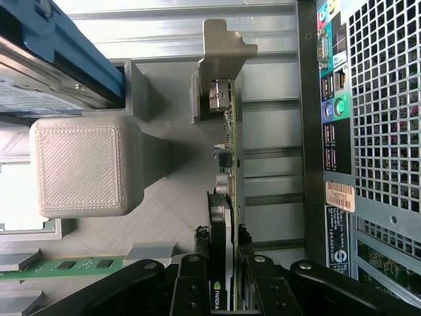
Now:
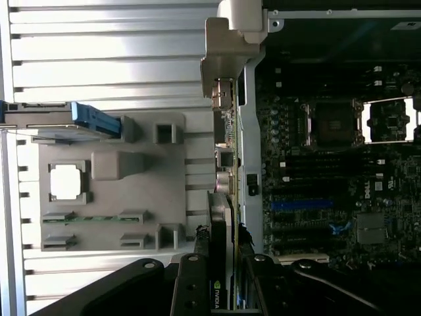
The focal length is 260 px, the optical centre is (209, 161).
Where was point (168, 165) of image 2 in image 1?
[213, 162]
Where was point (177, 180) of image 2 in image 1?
hidden
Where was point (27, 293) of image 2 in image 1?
out of view
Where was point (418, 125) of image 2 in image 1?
out of view
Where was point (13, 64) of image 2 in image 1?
out of view
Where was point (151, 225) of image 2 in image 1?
hidden
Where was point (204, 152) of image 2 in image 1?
[277, 137]
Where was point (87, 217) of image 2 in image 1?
[65, 262]
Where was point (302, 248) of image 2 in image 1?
out of view
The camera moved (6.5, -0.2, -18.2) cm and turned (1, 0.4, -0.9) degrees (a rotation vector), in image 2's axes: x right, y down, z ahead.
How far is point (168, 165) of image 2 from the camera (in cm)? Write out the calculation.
Same point in image 1: (213, 162)
Lens distortion: small
Corrected for the turn = (213, 162) rotated by (-1, -0.4, 0.9) degrees = (211, 167)
Parallax in x = 211 − 168 = 43 px
Pixels from centre = 211 − 209 = 2 px
Depth = (focal length × move right − pixels from centre × move ahead) / parallax = (260 × 6.5 − 2 × (-18.2)) / 43 = (1690 − (-36.4)) / 43 = 1726.4 / 43 = 40.1 cm
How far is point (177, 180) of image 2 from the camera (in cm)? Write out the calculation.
Same point in image 1: hidden, so can't triangulate
Estimated depth ≈ 39.8 cm
